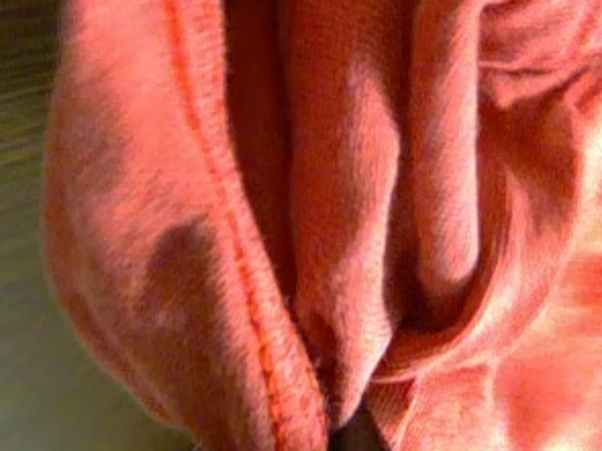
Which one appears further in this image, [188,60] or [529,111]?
[529,111]

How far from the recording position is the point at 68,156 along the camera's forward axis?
0.272 feet

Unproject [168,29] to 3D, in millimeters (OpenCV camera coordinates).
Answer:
(-17, -25, 83)

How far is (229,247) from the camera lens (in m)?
0.085

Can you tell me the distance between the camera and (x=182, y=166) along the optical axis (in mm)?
85

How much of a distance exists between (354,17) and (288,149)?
0.022 metres

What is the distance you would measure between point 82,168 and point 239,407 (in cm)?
3.5

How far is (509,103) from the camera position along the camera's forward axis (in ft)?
0.406

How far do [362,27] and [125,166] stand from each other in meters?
0.041

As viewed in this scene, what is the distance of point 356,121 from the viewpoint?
10.0 centimetres

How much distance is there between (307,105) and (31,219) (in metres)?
0.045

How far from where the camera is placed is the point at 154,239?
86 millimetres

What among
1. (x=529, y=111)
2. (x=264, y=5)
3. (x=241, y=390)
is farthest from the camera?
(x=529, y=111)

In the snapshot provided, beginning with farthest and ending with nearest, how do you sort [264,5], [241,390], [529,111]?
[529,111], [264,5], [241,390]

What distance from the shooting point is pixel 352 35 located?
0.318 ft

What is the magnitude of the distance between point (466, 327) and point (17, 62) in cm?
8.5

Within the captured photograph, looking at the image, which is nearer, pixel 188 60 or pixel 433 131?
pixel 188 60

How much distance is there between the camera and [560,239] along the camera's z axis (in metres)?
0.132

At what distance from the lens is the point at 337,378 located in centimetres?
9.1

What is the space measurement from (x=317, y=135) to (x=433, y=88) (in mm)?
20

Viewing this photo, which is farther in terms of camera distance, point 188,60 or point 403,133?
point 403,133

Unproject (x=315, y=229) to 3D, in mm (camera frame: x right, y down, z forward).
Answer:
(2, 0, 101)

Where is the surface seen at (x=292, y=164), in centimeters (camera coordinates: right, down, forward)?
(-0.1, -0.9, 10.2)
